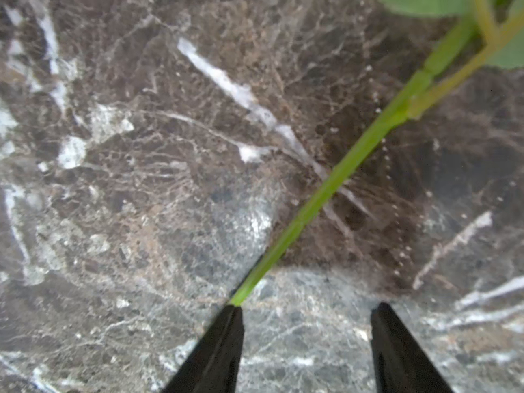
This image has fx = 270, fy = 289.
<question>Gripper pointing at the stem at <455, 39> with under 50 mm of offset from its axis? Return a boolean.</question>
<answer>False</answer>
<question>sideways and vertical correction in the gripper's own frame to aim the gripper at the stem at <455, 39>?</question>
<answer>4.4 cm to the right and 8.3 cm up.</answer>
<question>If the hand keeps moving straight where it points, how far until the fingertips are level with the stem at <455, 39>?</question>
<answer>2.3 cm.</answer>
